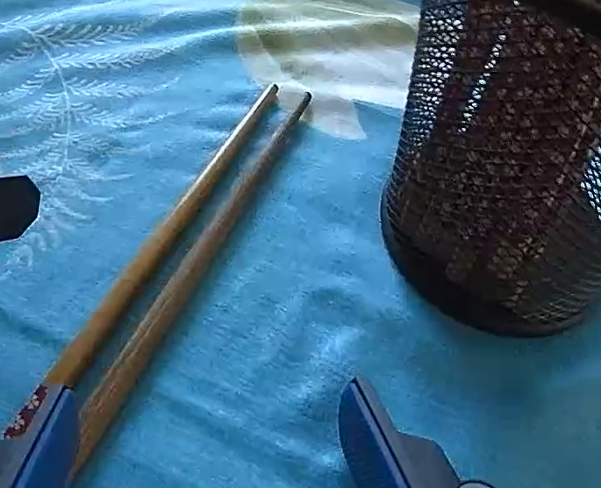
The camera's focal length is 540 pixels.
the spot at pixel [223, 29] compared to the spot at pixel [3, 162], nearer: spot at pixel [3, 162]
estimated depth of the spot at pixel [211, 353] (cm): 13.9
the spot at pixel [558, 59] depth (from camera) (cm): 8.8
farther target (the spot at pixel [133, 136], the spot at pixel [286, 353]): spot at pixel [133, 136]
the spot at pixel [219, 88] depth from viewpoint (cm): 21.5
